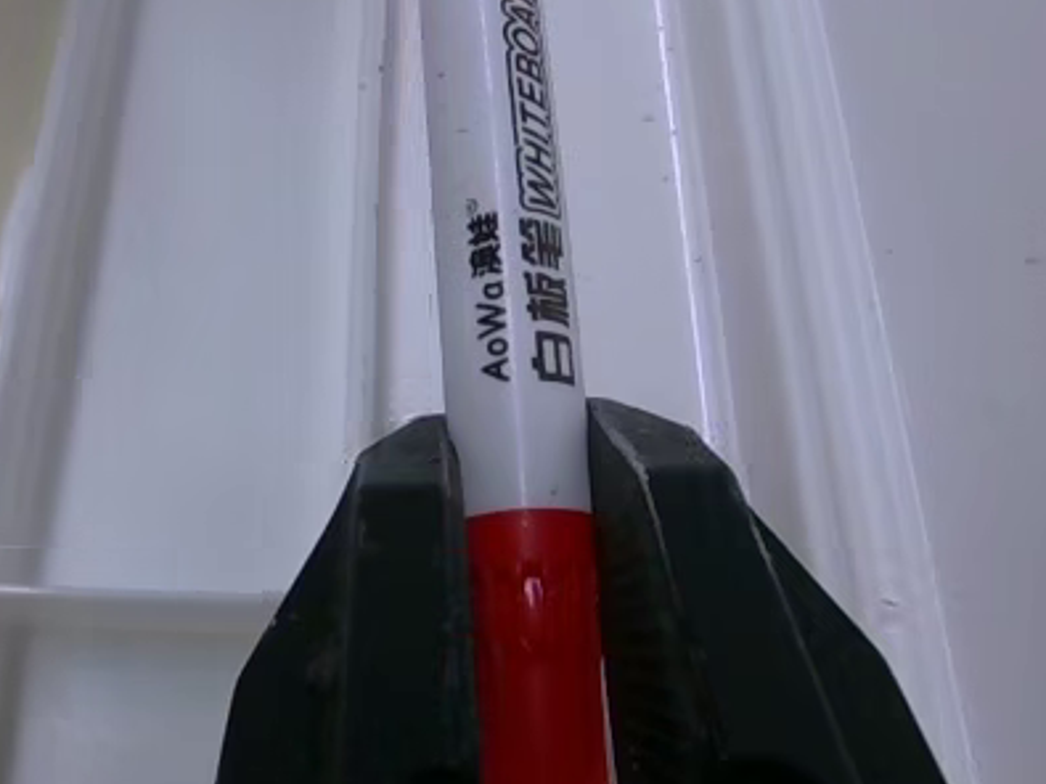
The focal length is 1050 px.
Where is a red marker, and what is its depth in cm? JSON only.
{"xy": [496, 205], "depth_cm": 9.7}
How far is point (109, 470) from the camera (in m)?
0.125
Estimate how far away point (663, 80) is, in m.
0.159
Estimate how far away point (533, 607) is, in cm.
8.4
